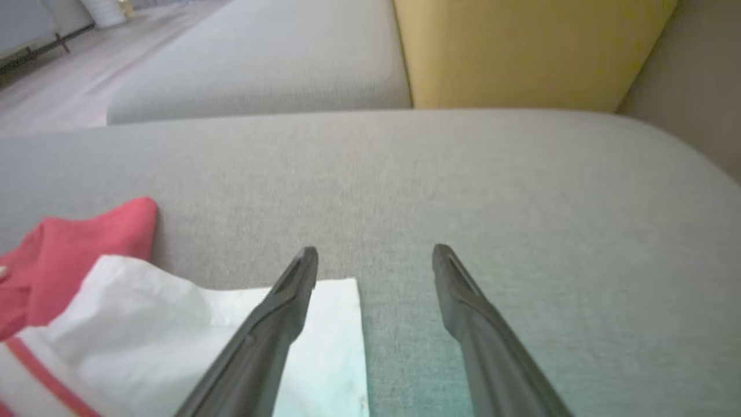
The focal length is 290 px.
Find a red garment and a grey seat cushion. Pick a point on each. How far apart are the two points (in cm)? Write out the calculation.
Red garment: pixel (58, 252), depth ≈ 13.8 cm
Grey seat cushion: pixel (281, 55), depth ≈ 50.1 cm
Gap in the image plane ≈ 32.3 cm
Depth gap = 50.1 − 13.8 = 36.3 cm
Straight-line distance = √(gap in the image plane² + depth gap²) = √(32.3² + 36.3²) = 48.6 cm
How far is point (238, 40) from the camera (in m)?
0.552
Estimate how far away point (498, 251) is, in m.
0.181
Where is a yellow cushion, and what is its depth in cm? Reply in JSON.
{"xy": [500, 52], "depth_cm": 36.4}
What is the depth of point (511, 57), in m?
0.366
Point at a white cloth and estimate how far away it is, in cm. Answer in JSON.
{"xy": [129, 346], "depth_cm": 10.7}
